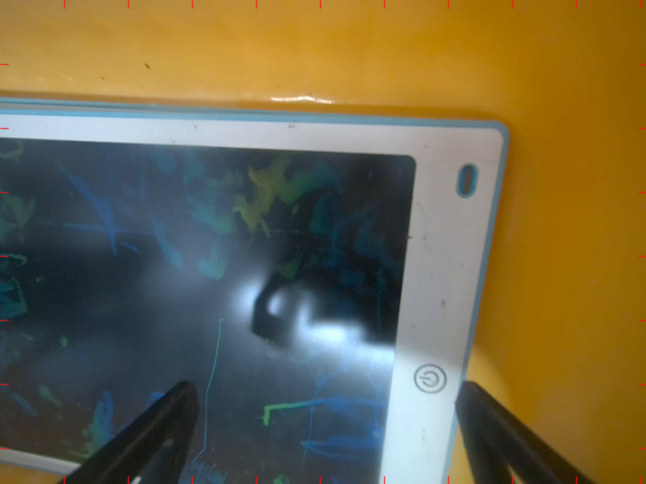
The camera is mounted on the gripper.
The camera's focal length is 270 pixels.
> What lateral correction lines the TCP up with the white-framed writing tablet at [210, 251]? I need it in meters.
left 0.051 m
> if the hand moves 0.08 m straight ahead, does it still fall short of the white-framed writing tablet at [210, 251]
no
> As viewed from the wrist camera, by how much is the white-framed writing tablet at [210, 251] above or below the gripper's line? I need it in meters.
up 0.034 m
